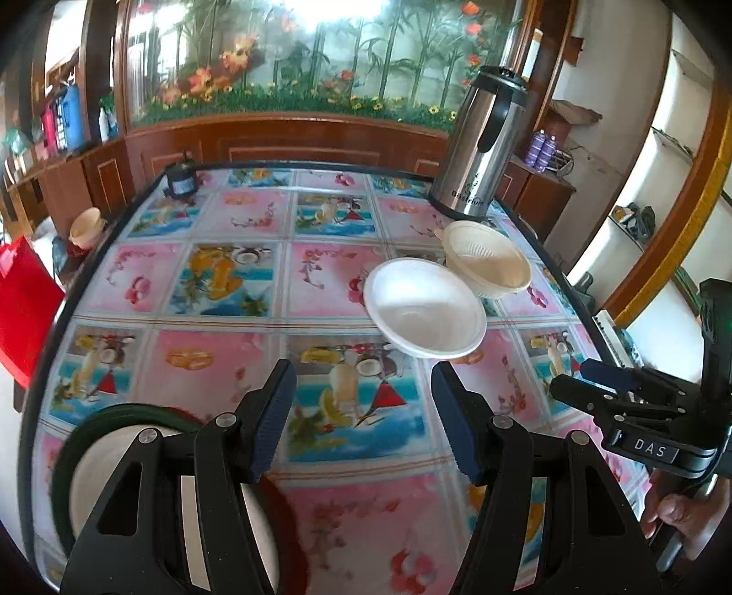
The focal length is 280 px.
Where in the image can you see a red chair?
(23,307)

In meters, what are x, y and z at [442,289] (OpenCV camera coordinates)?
(0.094, -0.011, 0.323)

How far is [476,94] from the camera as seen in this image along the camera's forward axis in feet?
1.17

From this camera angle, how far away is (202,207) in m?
0.41

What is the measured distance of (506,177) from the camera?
1.24 metres

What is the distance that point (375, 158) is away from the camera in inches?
46.63

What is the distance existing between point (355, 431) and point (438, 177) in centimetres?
46.9

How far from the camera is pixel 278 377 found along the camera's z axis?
10.1 cm

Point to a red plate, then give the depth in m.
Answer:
[284, 517], 0.165 m

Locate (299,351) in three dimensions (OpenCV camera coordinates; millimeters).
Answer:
(-62, 52, 270)

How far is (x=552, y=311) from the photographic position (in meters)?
0.38

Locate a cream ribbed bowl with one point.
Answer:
[487,259]

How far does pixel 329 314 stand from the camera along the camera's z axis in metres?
0.31

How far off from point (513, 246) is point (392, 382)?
0.979 feet

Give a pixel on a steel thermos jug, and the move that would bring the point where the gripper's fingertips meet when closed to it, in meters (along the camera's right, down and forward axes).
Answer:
(481,142), offset (0.189, -0.285, 0.242)

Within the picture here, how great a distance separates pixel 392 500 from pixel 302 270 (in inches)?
10.80

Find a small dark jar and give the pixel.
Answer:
(180,179)

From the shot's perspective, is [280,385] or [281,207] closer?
[280,385]

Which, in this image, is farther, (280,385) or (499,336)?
(499,336)

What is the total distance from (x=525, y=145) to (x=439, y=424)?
1583 mm

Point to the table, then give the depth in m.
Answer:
(220, 366), 0.241 m

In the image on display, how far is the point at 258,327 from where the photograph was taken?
0.28 metres

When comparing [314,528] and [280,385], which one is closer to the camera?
[280,385]
